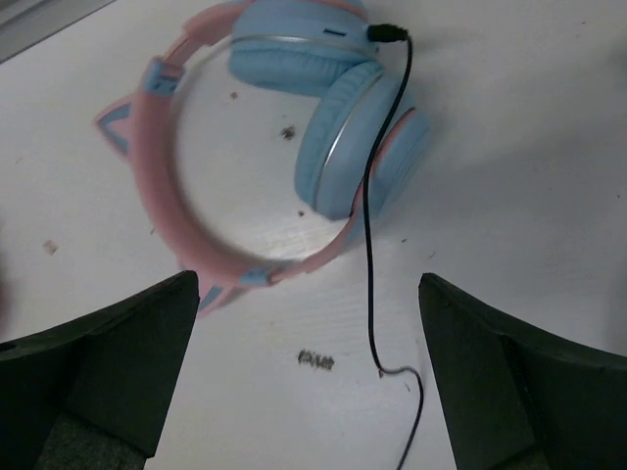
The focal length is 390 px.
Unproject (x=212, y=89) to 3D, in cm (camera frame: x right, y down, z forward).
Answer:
(-8.2, -10.7, 28.6)

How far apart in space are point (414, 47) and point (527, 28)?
0.214ft

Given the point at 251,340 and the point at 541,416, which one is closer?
the point at 541,416

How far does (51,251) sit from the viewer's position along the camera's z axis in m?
0.35

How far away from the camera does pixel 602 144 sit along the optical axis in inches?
8.68

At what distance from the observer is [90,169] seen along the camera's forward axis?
32.7cm

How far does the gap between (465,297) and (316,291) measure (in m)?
0.17

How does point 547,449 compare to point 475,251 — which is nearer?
point 547,449

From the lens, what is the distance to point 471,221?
24.6 centimetres

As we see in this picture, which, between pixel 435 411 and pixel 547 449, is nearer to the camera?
pixel 547 449

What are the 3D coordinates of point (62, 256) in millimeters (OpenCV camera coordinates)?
(-237, 22, 347)

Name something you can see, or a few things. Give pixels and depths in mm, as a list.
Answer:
- headphones (338, 142): 184 mm

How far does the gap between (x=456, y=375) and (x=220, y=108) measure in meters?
0.25

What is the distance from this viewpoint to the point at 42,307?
0.36 meters

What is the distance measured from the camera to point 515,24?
226 millimetres

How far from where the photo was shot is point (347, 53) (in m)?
0.19

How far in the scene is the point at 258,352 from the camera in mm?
301

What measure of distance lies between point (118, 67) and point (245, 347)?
0.25m
